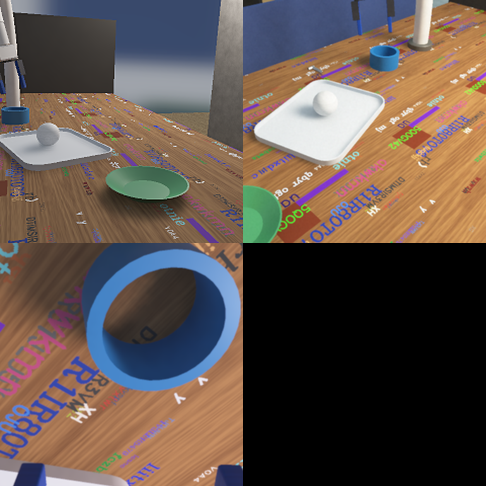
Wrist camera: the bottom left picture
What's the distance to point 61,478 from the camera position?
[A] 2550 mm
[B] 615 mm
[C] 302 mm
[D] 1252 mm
[C] 302 mm
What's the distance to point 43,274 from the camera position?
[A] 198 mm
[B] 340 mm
[A] 198 mm
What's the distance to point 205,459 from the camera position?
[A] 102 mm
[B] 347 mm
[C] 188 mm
[B] 347 mm
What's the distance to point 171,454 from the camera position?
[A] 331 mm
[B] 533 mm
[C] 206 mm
[A] 331 mm
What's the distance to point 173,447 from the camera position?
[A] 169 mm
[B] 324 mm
[B] 324 mm
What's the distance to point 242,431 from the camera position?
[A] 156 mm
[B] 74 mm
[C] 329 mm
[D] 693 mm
[C] 329 mm
